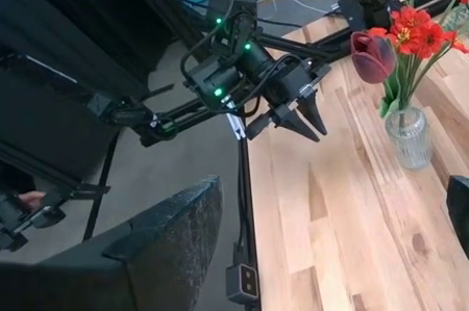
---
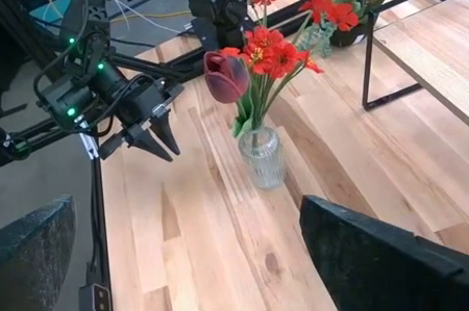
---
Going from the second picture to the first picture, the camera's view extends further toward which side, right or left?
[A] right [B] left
B
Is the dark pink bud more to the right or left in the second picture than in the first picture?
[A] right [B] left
B
